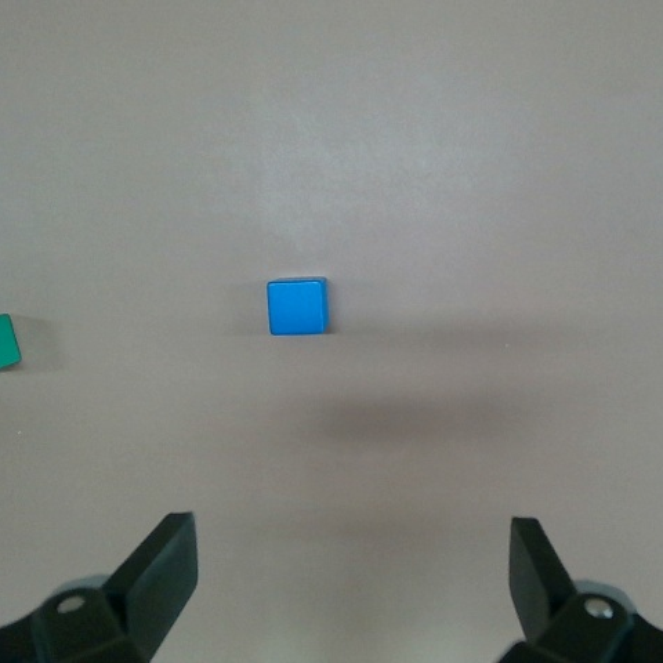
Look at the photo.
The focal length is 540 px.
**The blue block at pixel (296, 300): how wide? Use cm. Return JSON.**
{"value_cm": 5.5}

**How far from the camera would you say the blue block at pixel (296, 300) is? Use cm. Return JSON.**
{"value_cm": 48.9}

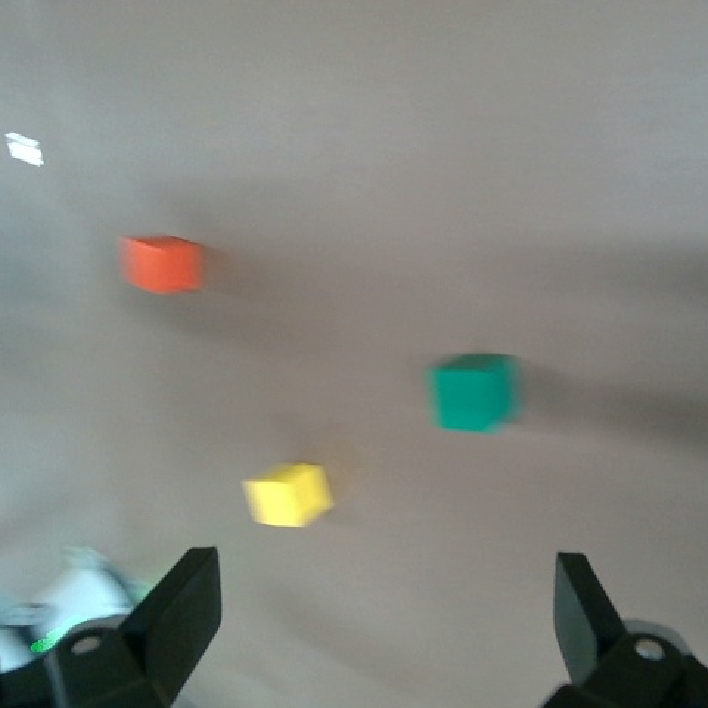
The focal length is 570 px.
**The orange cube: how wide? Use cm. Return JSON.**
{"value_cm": 8.0}

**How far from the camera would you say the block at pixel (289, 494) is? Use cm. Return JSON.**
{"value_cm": 57.5}

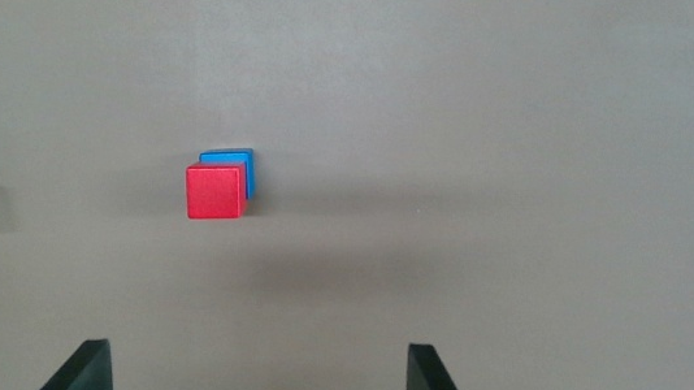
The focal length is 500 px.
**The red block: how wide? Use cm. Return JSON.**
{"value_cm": 5.3}

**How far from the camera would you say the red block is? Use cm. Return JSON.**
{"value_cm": 46.0}

